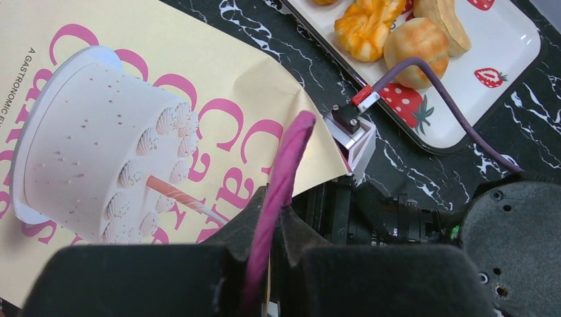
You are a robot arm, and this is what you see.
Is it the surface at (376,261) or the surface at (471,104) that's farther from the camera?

surface at (471,104)

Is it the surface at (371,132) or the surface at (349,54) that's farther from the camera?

surface at (349,54)

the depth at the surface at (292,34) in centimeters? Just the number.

36.3

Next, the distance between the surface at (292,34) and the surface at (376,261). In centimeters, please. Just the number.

37.3

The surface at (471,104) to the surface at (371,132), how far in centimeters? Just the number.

24.1

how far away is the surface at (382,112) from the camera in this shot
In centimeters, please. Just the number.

35.8

